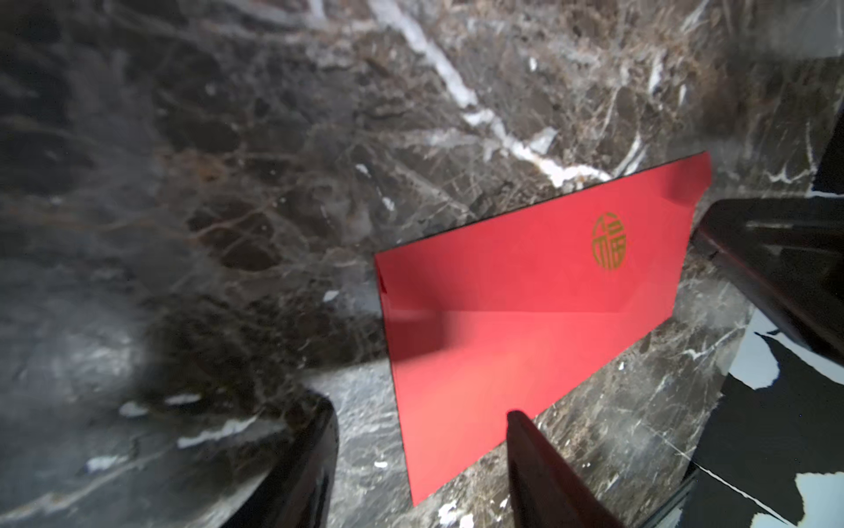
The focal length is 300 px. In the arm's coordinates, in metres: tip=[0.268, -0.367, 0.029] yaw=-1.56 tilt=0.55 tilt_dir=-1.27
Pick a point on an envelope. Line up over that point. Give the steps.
Envelope: pixel (525, 320)
Spot straight below the gripper: (394, 393)
Error right in the image ~ 0.066 m
Error up in the image ~ 0.010 m
Image right, in the arm's axes = (cos(yaw), sin(yaw)) = (cos(-1.56), sin(-1.56)) = (0.011, -1.000)
Image up, in the arm's axes = (-sin(yaw), cos(yaw)) = (1.000, 0.011)
Move = error right * image right + error up * image up = 0.066 * (0.011, -1.000) + 0.010 * (1.000, 0.011) = (0.011, -0.066) m
Goal = tip + move = (0.268, -0.367) + (0.011, -0.066) = (0.279, -0.433) m
Distance to move = sqrt(0.011**2 + (-0.066)**2) = 0.067 m
Lined up before the move (within 0.02 m)? 0.067 >= 0.02, so no
